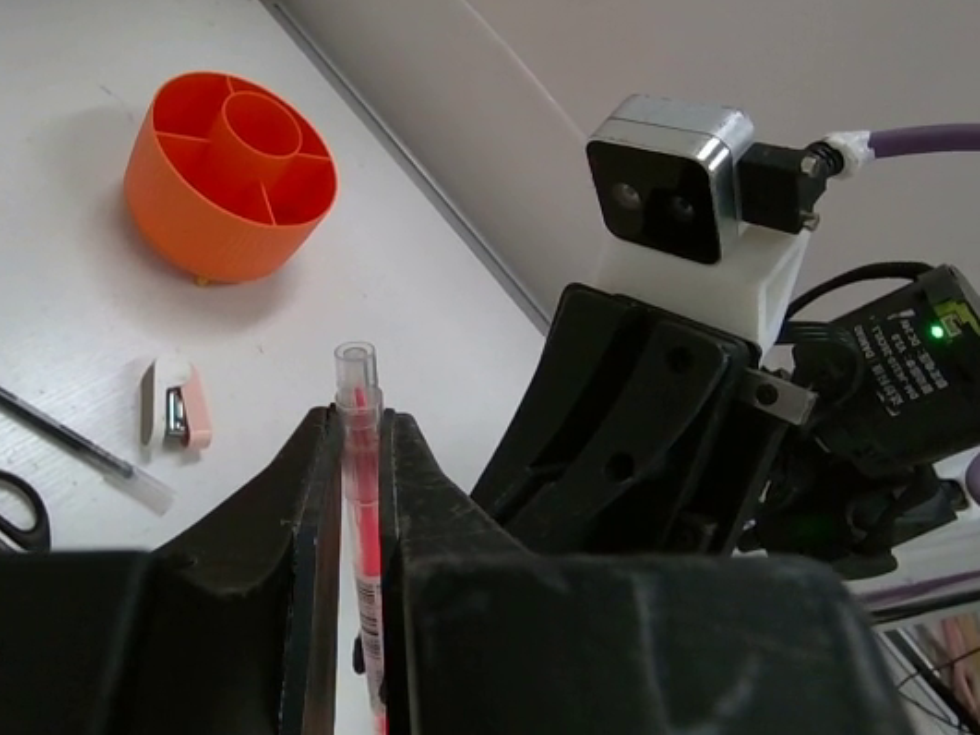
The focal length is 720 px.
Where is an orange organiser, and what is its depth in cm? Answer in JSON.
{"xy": [231, 178], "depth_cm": 51.7}
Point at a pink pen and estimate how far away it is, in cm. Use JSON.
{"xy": [358, 396], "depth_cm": 14.6}
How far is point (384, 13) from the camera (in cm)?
81.4
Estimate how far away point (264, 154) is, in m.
0.504
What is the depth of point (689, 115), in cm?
19.9
